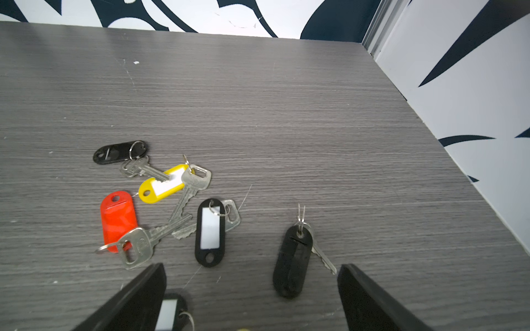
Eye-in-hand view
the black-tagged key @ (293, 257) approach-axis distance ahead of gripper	3.4 centimeters
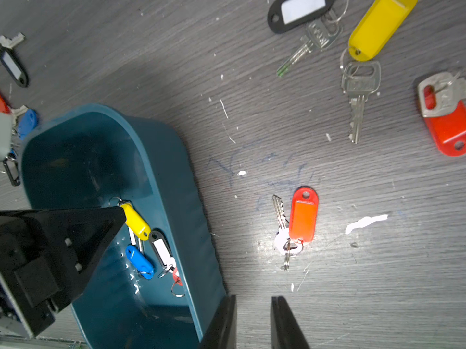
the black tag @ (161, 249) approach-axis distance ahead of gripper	12.9 centimeters
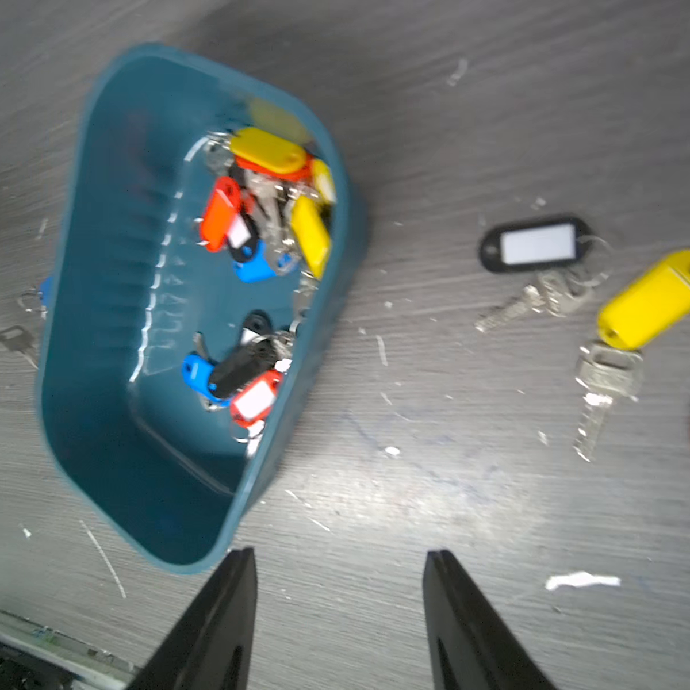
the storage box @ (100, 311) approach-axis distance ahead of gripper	17.4 centimeters
